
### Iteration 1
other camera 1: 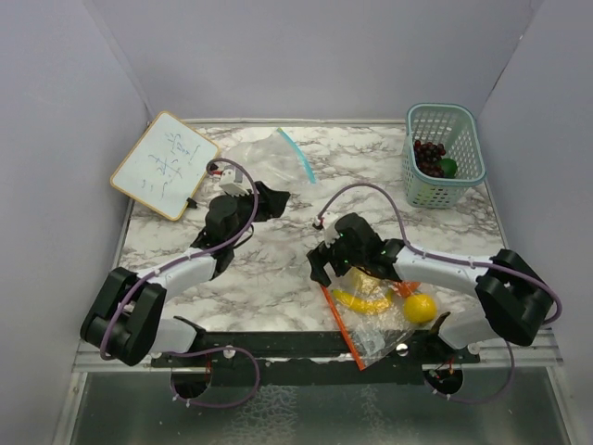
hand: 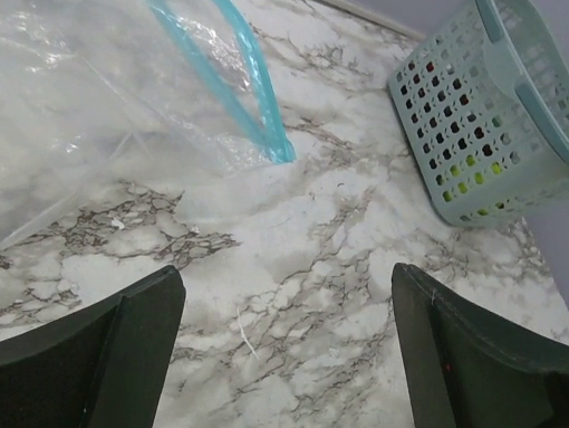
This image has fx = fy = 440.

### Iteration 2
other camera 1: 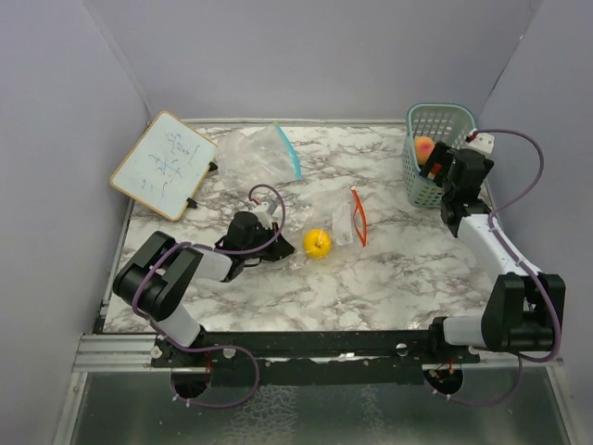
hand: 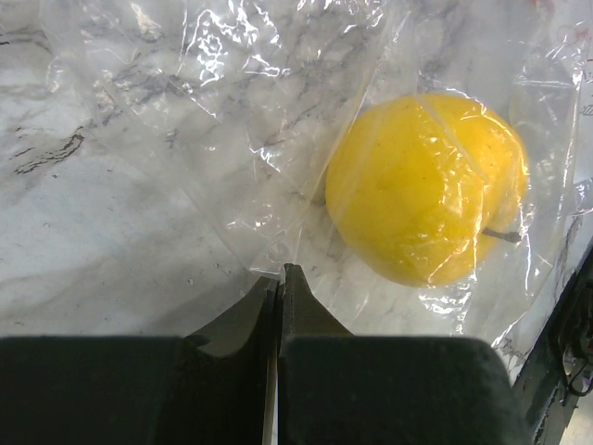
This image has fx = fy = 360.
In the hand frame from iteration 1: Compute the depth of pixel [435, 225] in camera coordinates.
Somewhere near 52.4 cm.
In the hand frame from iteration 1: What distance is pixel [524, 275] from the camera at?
It's roughly 60.8 cm from the lens.
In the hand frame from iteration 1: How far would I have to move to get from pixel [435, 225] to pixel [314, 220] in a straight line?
Roughly 19.8 cm.
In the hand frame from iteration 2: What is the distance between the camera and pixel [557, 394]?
It's roughly 37.2 cm from the lens.
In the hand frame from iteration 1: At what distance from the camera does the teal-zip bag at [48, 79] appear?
Estimated at 19.9 cm.
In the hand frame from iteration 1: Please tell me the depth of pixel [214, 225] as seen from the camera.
It's 33.8 cm away.
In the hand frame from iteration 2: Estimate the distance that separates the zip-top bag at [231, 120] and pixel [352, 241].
Straight line: 7.0 cm.
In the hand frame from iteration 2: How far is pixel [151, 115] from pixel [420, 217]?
roughly 10.2 cm
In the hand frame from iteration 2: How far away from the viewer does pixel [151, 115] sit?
Around 13.0 cm.
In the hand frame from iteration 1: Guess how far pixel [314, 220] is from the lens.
It's roughly 40.4 cm from the lens.
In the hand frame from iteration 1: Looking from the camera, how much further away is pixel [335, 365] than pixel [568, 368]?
Just about 28.8 cm.
